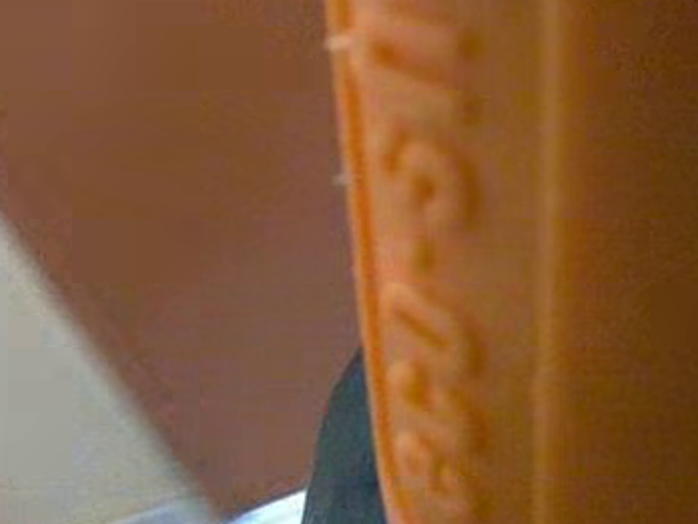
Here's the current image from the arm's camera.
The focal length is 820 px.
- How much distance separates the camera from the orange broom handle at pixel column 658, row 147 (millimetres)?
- Looks like 45 millimetres.
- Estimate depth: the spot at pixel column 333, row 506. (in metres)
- It's roughly 0.078 metres from the lens.
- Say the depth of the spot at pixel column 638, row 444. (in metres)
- Estimated at 0.056 metres.
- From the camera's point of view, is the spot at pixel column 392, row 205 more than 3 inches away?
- No.
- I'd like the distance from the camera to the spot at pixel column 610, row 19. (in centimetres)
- Approximately 4.3 centimetres.
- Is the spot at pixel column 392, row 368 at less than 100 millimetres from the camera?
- Yes.
